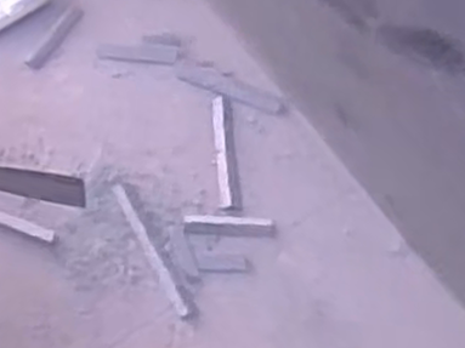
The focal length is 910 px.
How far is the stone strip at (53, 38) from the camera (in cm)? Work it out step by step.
Edge pixels: (79, 8), (29, 69)
Real size ≈ 6.9 cm
Size in pixels = √((79 − 29)² + (69 − 8)²) = 79 px
Depth = focal length × real size / size in pixels = 910 × 6.9 / 79 = 79.5 cm
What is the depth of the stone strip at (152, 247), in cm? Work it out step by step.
Edge pixels: (116, 182), (189, 321)
Real size ≈ 12.1 cm
Size in pixels = √((189 − 116)² + (321 − 182)²) = 157 px
Depth = focal length × real size / size in pixels = 910 × 12.1 / 157 = 70.1 cm
